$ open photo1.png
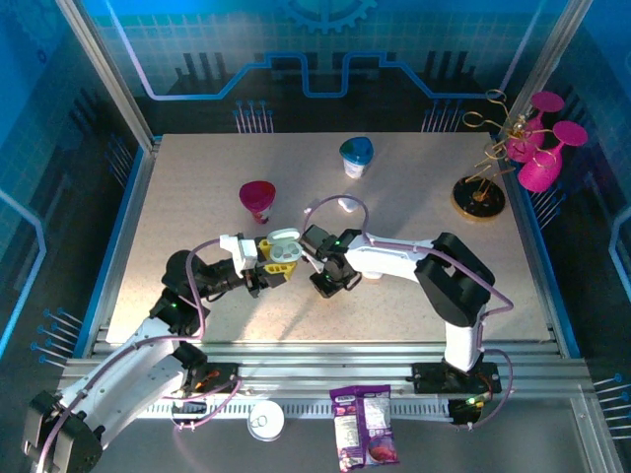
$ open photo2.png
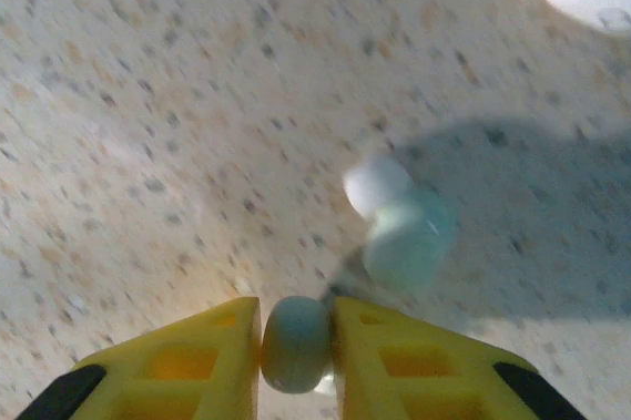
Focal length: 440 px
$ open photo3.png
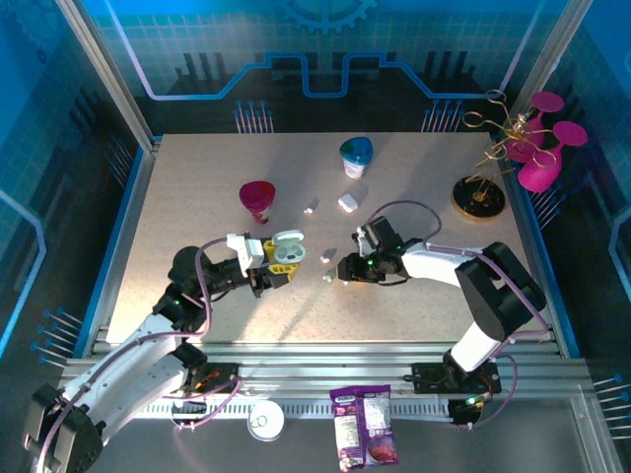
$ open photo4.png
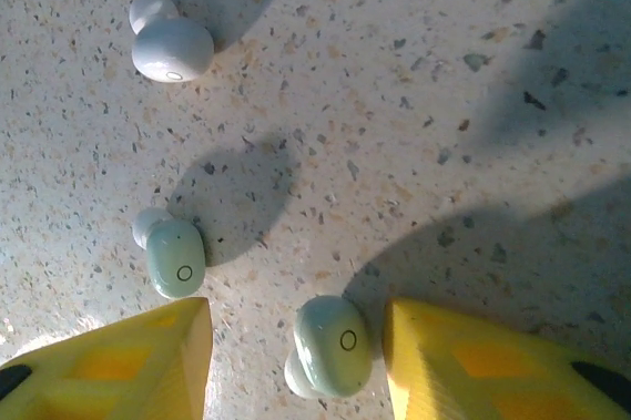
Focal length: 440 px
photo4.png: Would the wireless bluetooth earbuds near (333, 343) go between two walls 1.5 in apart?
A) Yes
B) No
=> A
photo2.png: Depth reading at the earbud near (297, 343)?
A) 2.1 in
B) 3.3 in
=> B
